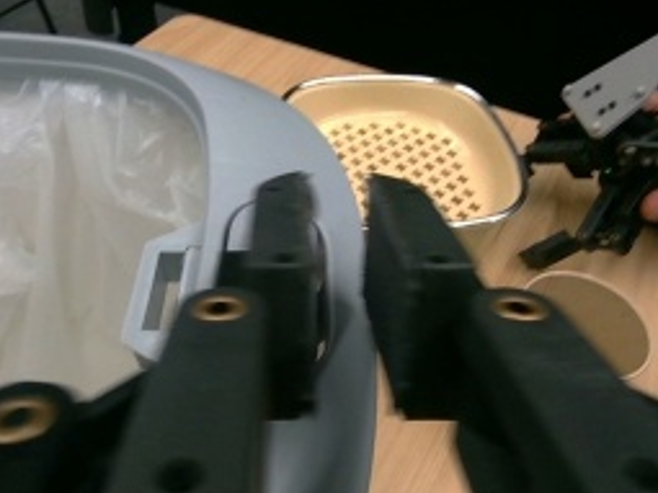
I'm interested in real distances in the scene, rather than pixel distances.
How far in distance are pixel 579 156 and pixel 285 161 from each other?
385mm

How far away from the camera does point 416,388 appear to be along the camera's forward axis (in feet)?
0.281

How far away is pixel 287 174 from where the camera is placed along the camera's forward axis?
4.56 inches

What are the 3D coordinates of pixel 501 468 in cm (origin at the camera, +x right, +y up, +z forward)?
(2.1, -2.7, 7.0)

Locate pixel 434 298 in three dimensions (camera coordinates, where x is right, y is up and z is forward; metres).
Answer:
(0.015, -0.007, 0.081)

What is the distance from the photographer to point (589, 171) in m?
0.452

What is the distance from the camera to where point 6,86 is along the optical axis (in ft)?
0.547

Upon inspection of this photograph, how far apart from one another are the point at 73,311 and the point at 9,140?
0.065 meters

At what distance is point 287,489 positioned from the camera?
0.085 metres

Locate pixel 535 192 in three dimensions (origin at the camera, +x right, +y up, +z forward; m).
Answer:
(0.185, 0.049, 0.515)

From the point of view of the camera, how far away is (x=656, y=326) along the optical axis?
42.4cm

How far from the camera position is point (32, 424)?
0.059 metres

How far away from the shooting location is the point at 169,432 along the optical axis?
55mm

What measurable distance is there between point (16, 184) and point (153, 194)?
5.0 cm

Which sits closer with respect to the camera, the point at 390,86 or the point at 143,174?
the point at 143,174

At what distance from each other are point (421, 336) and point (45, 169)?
14.7 centimetres

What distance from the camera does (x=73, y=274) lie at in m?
0.195

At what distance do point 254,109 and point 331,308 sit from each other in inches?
2.57

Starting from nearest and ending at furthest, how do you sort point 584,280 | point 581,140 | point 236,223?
point 236,223
point 584,280
point 581,140

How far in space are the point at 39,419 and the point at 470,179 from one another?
1.057ft

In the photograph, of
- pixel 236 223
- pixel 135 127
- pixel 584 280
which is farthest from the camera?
pixel 584 280

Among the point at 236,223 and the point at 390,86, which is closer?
the point at 236,223

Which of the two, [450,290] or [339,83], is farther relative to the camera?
[339,83]
